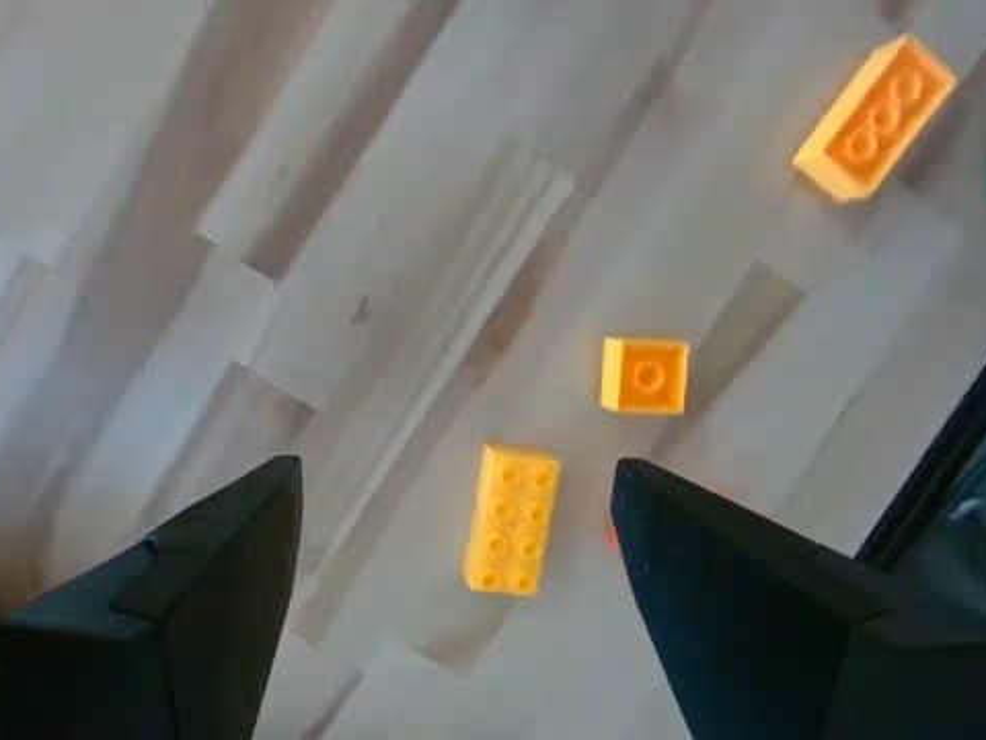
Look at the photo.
> After a 180-degree roll of the camera about its lens axis, is the small orange block at [900, 89] pictured to the right or left of the yellow block at [520, 471]?
a. left
b. right
a
> Seen from in front of a backlit sign showing this photo, does the yellow block at [520, 471] appear to the left or right of the small orange block at [900, 89]?
a. left
b. right
a
